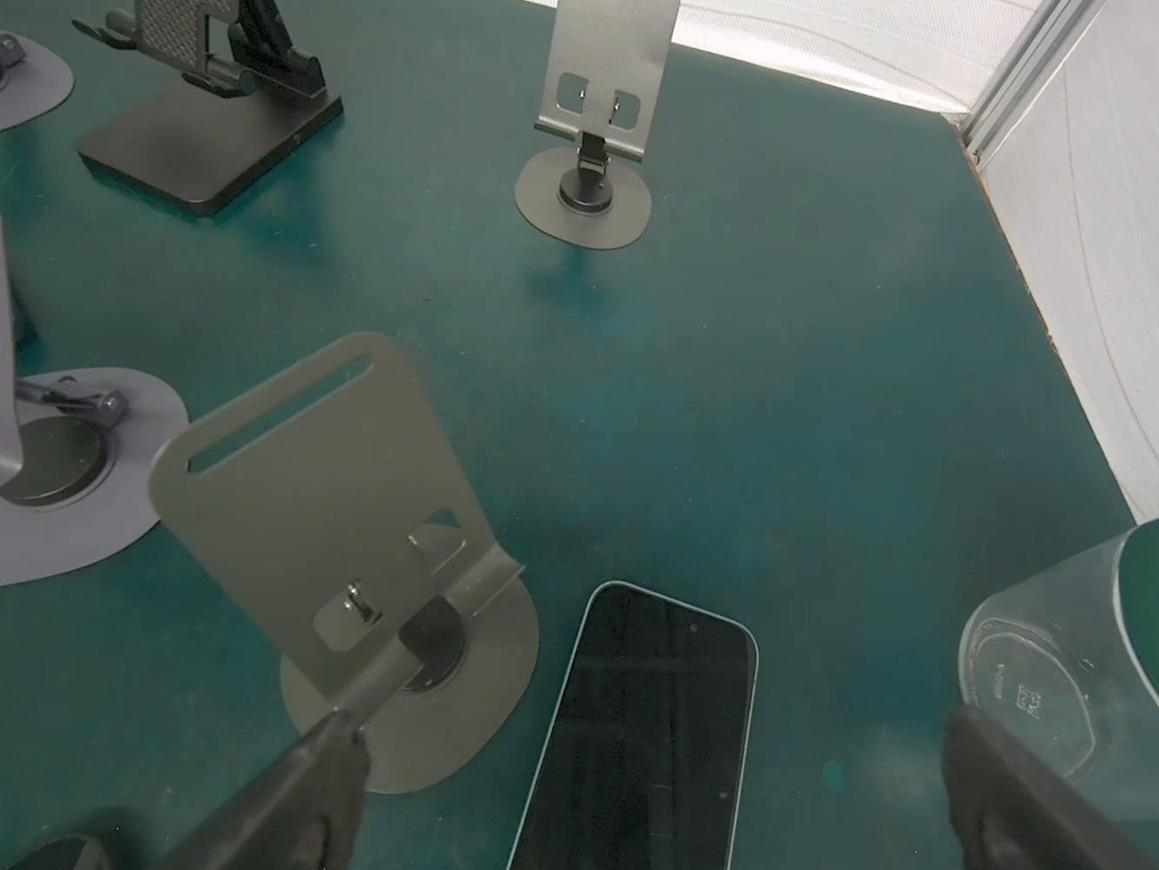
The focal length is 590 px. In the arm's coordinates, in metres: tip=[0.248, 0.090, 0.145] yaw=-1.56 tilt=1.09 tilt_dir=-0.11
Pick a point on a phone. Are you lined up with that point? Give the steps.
Phone: at (618, 867)
Where the gripper would land if lowered vertically: (560, 798)
Offset right in the picture ≈ 0.020 m
Offset up in the picture ≈ -0.018 m
Picture right, in the arm's axes = (cos(yaw), sin(yaw)) = (cos(-1.56), sin(-1.56)) = (0.011, -1.000)
Picture up, in the arm's axes = (-sin(yaw), cos(yaw)) = (1.000, 0.011)
Move = offset right * picture right + offset up * picture up = 0.020 * (0.011, -1.000) + (-0.018) * (1.000, 0.011) = (-0.018, -0.020) m
New position = tip + move = (0.248, 0.090) + (-0.018, -0.020) = (0.230, 0.070) m
Length of the move = sqrt((-0.018)^2 + (-0.020)^2) = 0.027 m
Lined up (within 0.02 m)? 0.027 >= 0.02, so no
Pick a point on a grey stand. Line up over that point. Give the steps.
Grey stand: at (327, 515)
Where the gripper would land if lowered vertically: (560, 798)
Offset right in the picture ≈ -0.069 m
Offset up in the picture ≈ 0.050 m
Picture right, in the arm's axes = (cos(yaw), sin(yaw)) = (cos(-1.56), sin(-1.56)) = (0.011, -1.000)
Picture up, in the arm's axes = (-sin(yaw), cos(yaw)) = (1.000, 0.011)
Move = offset right * picture right + offset up * picture up = -0.069 * (0.011, -1.000) + 0.050 * (1.000, 0.011) = (0.049, 0.070) m
New position = tip + move = (0.248, 0.090) + (0.049, 0.070) = (0.297, 0.160) m
Length of the move = sqrt(0.049^2 + 0.070^2) = 0.085 m
Lined up before moving (within 0.02 m)? 0.085 >= 0.02, so no
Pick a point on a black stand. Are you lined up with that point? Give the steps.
Black stand: at (199, 140)
Where the gripper would land if lowered vertically: (560, 798)
Offset right in the picture ≈ -0.211 m
Offset up in the picture ≈ 0.274 m
Picture right, in the arm's axes = (cos(yaw), sin(yaw)) = (cos(-1.56), sin(-1.56)) = (0.011, -1.000)
Picture up, in the arm's axes = (-sin(yaw), cos(yaw)) = (1.000, 0.011)
Move = offset right * picture right + offset up * picture up = -0.211 * (0.011, -1.000) + 0.274 * (1.000, 0.011) = (0.272, 0.214) m
New position = tip + move = (0.248, 0.090) + (0.272, 0.214) = (0.520, 0.304) m
Length of the move = sqrt(0.272^2 + 0.214^2) = 0.346 m
Lined up (within 0.02 m)? 0.346 >= 0.02, so no
